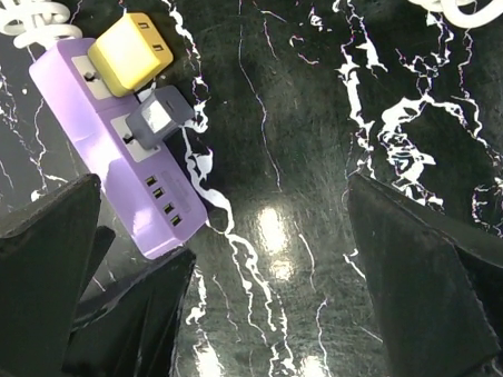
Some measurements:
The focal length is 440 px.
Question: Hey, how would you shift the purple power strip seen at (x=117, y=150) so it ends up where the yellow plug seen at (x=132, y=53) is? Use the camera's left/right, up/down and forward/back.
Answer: right 0.9 cm; up 6.3 cm; forward 0.3 cm

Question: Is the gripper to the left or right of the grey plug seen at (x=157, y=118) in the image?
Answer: right

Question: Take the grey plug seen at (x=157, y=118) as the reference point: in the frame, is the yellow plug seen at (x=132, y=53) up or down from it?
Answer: up

